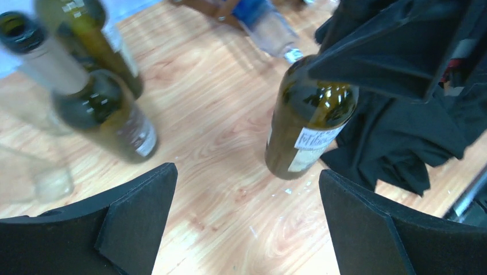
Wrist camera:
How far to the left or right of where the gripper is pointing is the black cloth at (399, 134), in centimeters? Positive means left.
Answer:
-26
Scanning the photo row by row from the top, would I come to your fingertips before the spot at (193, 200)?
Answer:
yes
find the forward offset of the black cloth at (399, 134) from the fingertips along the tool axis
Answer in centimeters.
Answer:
20
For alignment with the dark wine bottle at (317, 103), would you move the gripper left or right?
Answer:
right
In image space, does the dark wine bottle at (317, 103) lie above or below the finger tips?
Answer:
above
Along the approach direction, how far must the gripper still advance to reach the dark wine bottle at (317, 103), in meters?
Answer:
0.08
